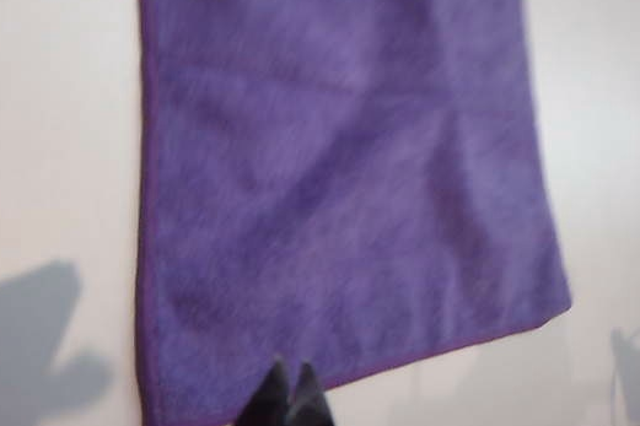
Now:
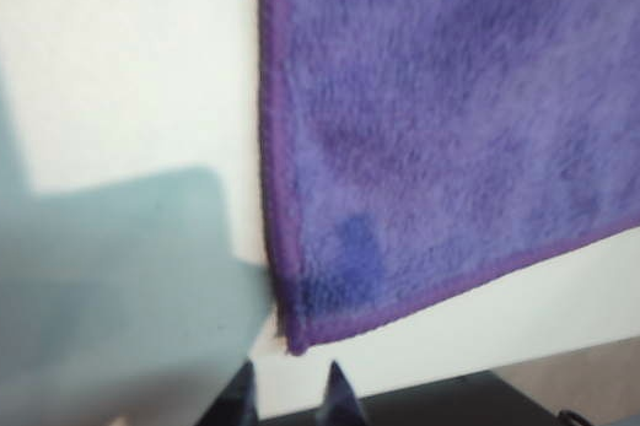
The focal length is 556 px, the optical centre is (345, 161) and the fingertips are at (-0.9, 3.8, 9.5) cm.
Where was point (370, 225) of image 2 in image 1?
[205, 358]
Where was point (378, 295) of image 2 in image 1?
[210, 406]
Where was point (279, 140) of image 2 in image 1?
[147, 301]
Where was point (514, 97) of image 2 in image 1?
[288, 277]
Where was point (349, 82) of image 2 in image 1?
[189, 269]
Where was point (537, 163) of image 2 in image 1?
[313, 320]
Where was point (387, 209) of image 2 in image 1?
[215, 348]
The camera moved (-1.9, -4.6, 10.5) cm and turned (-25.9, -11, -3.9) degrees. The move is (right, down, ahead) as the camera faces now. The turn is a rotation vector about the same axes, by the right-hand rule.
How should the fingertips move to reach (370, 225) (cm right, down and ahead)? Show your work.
Match in image 1: (205, 358)
Lens distortion: small
Corrected for the turn = (205, 358) rotated by (25.9, 11, 3.9) degrees = (316, 91)
Disparity in y = 91 - 225 = -134 px
Pixels from centre = 91 - 161 = -70 px
Depth = (focal length * move down - pixels from centre * move ahead) / disparity = (556 * (-4.6) - (-70) * 10.5) / (-134) = (-2557.6 - (-735)) / (-134) = -1822.6 / (-134) = 13.6 cm
Right of the camera = (x - centre x) * depth / focal length = (370 - 345) * 13.6 / 556 = 0.6 cm
Down from the camera = (y - centre y) * depth / focal length = (225 - 161) * 13.6 / 556 = 1.6 cm
Offset = (right, down, depth) - fingertips = (0.6, 1.6, 13.6) - (-0.9, 3.8, 9.5) = (1.5, -2.2, 4.1) cm
If I closed now, would that point be between the fingertips? no
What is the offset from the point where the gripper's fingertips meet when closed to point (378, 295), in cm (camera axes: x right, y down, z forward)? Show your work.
Match in image 1: (210, 406)
Lens distortion: small
Corrected for the turn = (210, 406) rotated by (25.9, 11, 3.9) degrees = (321, 132)
Disparity in y = 132 - 295 = -163 px
Pixels from centre = 132 - 161 = -29 px
Depth = (focal length * move down - pixels from centre * move ahead) / disparity = (556 * (-4.6) - (-29) * 10.5) / (-163) = (-2557.6 - (-304.5)) / (-163) = -2253.1 / (-163) = 13.8 cm
Right of the camera = (x - centre x) * depth / focal length = (378 - 345) * 13.8 / 556 = 0.8 cm
Down from the camera = (y - centre y) * depth / focal length = (295 - 161) * 13.8 / 556 = 3.3 cm
Offset = (right, down, depth) - fingertips = (0.8, 3.3, 13.8) - (-0.9, 3.8, 9.5) = (1.7, -0.5, 4.3) cm
If I closed now, would that point be between the fingertips? no
